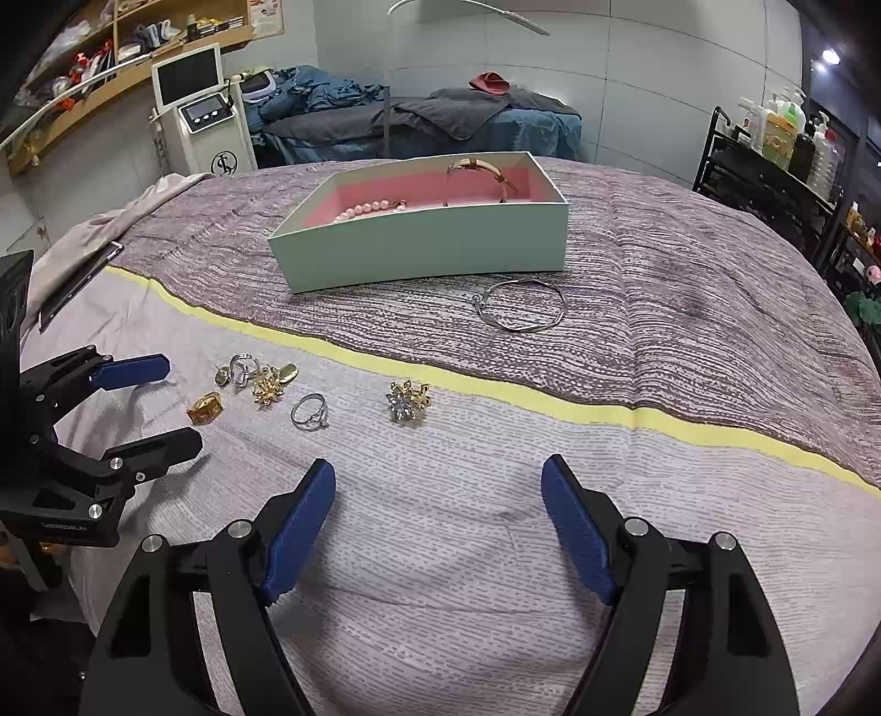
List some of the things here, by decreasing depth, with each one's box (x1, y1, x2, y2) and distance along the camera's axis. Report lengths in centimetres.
- green pink box: [269, 152, 569, 293]; 18.8 cm
- silver ring: [290, 393, 329, 432]; 15.0 cm

